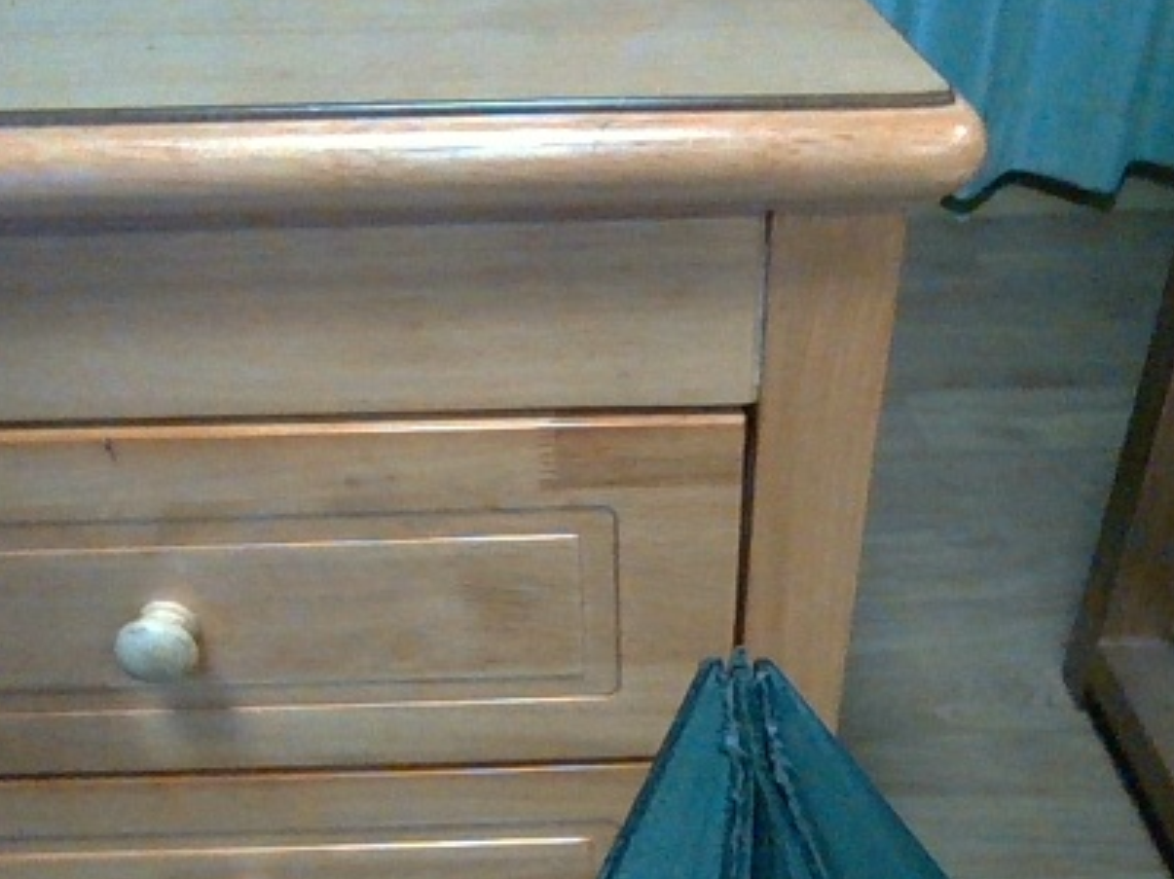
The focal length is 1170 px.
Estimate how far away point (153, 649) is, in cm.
36.3
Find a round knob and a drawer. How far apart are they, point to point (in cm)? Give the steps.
Round knob: at (156, 646), depth ≈ 36.3 cm
Drawer: at (454, 591), depth ≈ 37.4 cm
Gap across the image ≈ 9.3 cm
Depth gap = 37.4 - 36.3 = 1.1 cm
Distance = √(gap across the image² + depth gap²) = √(9.3² + 1.1²) = 9.4 cm
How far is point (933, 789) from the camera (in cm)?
73.0
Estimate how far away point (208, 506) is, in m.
0.352
